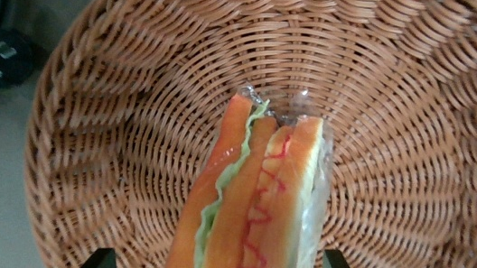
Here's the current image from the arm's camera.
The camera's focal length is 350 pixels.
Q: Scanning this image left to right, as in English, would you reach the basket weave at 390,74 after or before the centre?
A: after
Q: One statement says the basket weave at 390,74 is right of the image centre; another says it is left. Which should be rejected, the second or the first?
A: the second
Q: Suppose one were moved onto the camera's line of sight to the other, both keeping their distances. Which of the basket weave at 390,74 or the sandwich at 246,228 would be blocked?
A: the basket weave
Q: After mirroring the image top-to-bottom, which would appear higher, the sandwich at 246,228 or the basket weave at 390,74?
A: the sandwich
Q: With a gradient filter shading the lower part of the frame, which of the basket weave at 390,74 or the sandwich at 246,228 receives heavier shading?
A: the sandwich
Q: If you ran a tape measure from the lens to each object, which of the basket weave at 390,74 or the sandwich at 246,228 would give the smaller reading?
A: the sandwich
